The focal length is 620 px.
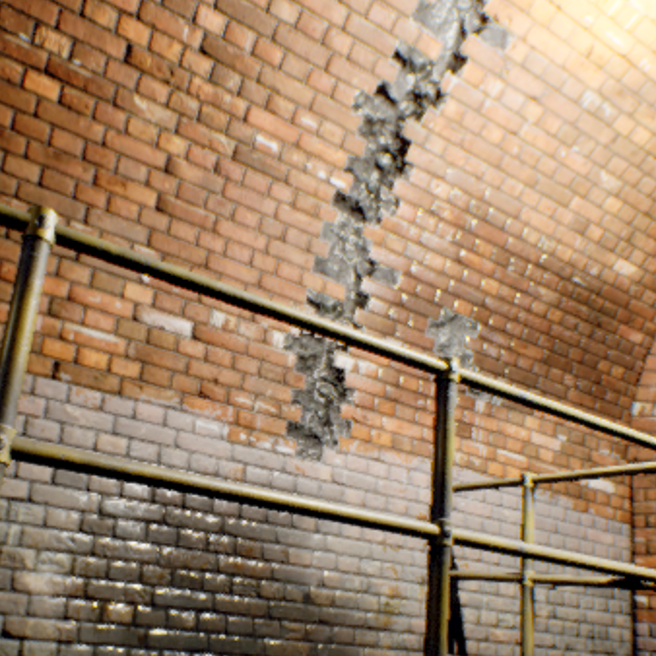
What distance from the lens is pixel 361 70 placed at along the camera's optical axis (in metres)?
3.52

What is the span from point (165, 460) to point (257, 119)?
176 cm

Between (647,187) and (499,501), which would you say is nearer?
(499,501)

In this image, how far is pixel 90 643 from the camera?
2339mm

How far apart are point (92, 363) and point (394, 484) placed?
6.09 ft

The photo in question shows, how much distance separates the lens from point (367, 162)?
3.68 metres

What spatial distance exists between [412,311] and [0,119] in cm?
241

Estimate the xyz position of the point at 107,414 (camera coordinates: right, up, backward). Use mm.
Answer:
(-1006, -390, -2695)

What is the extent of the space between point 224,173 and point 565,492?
10.2 feet

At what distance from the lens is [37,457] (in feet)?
3.88

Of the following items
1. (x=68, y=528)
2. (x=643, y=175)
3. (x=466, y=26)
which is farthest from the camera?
(x=643, y=175)

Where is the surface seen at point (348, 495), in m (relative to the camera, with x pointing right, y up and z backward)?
(0.11, -0.93, -3.38)

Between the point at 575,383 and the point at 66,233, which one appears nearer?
the point at 66,233

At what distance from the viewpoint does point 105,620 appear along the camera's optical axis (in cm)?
241

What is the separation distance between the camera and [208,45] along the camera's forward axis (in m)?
3.14

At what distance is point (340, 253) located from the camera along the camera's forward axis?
366cm

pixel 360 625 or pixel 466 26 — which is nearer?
pixel 360 625

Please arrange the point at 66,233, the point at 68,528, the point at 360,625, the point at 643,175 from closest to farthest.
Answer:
the point at 66,233
the point at 68,528
the point at 360,625
the point at 643,175

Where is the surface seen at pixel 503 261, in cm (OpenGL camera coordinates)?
(105, 37, -429)

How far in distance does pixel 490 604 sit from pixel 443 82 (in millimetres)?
2981

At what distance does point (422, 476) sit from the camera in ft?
12.3

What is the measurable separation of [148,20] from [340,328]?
79.3 inches

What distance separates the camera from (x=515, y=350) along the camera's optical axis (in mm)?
4402
